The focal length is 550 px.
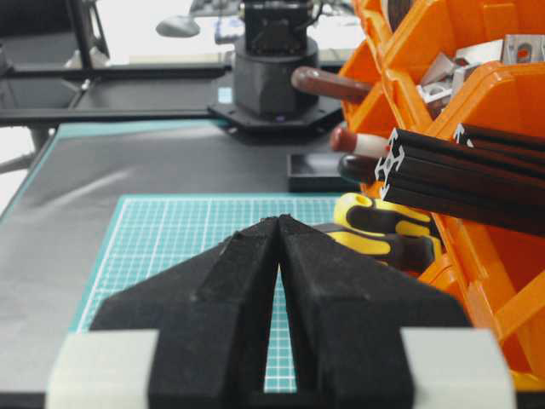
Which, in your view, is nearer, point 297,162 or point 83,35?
point 297,162

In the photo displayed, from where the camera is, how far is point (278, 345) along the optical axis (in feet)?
1.423

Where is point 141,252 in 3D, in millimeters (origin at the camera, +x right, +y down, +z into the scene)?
(-122, 38, 531)

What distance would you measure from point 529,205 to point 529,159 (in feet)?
0.057

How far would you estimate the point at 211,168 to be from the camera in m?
0.631

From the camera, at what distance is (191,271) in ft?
0.321

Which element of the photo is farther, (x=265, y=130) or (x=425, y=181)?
(x=265, y=130)

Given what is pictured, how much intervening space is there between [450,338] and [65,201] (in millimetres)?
578

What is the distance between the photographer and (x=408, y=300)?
0.288 feet

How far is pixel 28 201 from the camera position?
0.602 meters

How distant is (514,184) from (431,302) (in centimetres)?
12.4

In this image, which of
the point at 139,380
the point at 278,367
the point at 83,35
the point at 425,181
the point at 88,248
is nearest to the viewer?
the point at 139,380

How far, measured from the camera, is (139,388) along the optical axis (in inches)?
2.59

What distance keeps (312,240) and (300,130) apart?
1.837 feet

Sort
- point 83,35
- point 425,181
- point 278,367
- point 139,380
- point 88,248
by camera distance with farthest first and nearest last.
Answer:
point 83,35 → point 88,248 → point 278,367 → point 425,181 → point 139,380

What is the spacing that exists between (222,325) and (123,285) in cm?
43.6

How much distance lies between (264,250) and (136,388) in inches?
2.16

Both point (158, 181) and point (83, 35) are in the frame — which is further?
point (83, 35)

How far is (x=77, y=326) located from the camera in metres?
0.460

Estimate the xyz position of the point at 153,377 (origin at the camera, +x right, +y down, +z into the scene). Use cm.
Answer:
(-1.4, 2.0, 6.8)

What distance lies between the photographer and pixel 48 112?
743mm

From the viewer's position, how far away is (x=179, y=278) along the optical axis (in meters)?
0.094

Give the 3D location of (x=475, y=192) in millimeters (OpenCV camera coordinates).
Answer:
(73, -7, 196)
